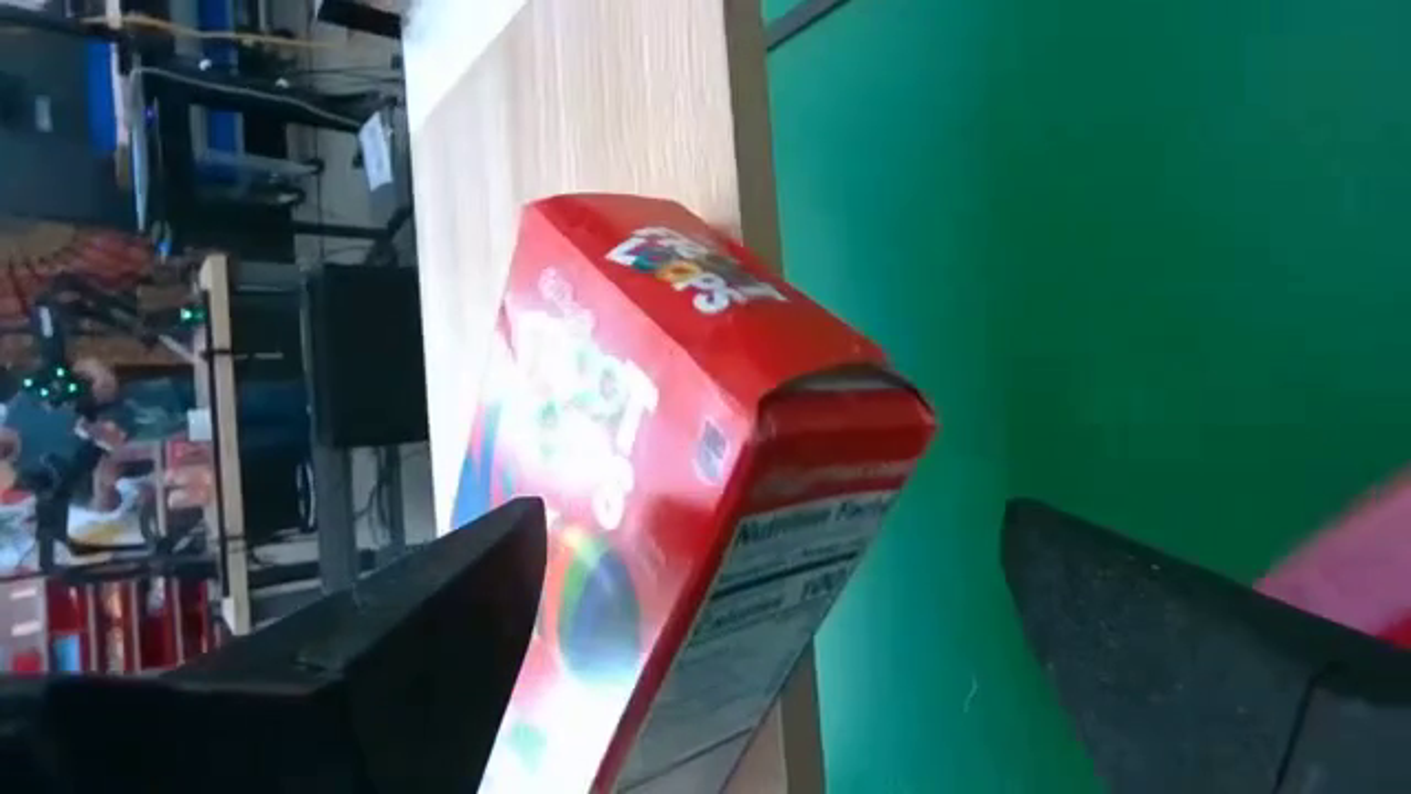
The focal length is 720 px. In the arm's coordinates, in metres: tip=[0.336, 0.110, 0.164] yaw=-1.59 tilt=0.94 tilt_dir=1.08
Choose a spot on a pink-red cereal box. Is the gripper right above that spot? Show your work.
Pink-red cereal box: at (660, 508)
Where the gripper would land: (777, 528)
Offset right in the picture ≈ -0.006 m
Offset up in the picture ≈ 0.004 m
Picture right, in the arm's axes = (cos(yaw), sin(yaw)) = (cos(-1.59), sin(-1.59)) = (-0.019, -1.000)
Picture up, in the arm's axes = (-sin(yaw), cos(yaw)) = (1.000, -0.019)
Move = offset right × picture right + offset up × picture up = -0.006 × (-0.019, -1.000) + 0.004 × (1.000, -0.019) = (0.004, 0.006) m
Target = tip + move = (0.336, 0.110) + (0.004, 0.006) = (0.340, 0.116) m
Length of the move = √(0.004² + 0.006²) = 0.007 m
Lined up (within 0.02 m)? 0.007 < 0.02, so yes
